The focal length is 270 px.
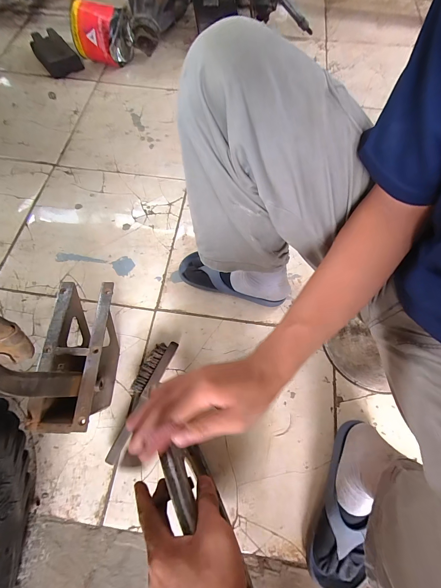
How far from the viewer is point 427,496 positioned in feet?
0.916

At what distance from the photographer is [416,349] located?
0.337m

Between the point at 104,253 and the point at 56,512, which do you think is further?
the point at 104,253

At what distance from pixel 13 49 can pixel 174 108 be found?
62.3cm

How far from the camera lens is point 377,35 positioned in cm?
110.6

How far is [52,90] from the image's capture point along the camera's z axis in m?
0.866

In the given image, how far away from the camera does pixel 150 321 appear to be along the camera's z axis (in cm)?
62.0

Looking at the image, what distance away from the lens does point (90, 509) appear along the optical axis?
1.596 ft

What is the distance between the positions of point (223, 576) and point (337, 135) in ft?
1.295

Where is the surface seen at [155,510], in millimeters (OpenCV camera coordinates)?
(-61, 204, 257)

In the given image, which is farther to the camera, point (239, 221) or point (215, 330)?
point (215, 330)

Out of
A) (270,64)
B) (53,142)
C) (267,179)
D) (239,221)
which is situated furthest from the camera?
(53,142)

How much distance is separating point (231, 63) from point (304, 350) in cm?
27.4

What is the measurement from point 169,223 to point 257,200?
430 millimetres

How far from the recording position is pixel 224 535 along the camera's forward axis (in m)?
0.211

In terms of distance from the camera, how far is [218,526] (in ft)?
0.711

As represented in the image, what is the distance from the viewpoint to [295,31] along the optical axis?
3.701 ft

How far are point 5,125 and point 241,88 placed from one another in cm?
93.5

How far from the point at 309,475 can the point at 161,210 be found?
27.41 inches

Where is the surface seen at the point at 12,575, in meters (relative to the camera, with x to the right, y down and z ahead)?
(-0.306, 0.413, 0.401)

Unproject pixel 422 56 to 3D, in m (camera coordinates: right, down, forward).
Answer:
(0.152, -0.179, 0.206)

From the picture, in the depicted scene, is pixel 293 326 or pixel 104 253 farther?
pixel 104 253

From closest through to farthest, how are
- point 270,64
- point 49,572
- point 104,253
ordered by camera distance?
1. point 270,64
2. point 49,572
3. point 104,253
